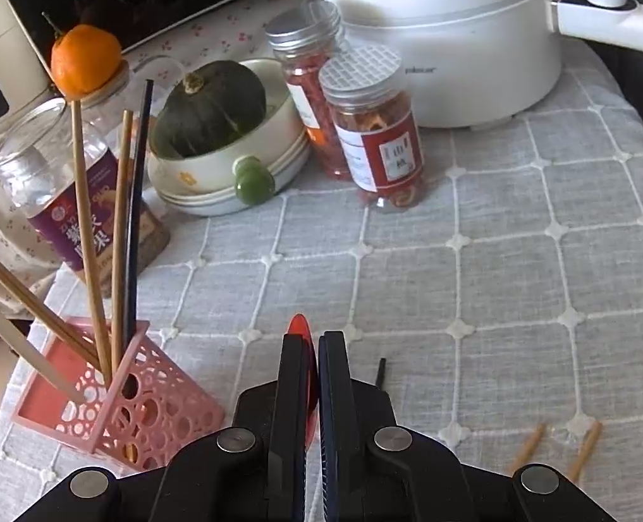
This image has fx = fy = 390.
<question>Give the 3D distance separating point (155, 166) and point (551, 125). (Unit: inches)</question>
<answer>14.8 in</answer>
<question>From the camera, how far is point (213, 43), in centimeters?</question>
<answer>58.1 cm</answer>
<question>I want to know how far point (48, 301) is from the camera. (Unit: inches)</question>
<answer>17.1 in</answer>
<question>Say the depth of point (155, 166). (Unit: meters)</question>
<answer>0.423 m</answer>
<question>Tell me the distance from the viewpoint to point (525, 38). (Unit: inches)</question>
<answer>12.8 in</answer>
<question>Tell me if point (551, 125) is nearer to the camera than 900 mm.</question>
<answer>Yes</answer>
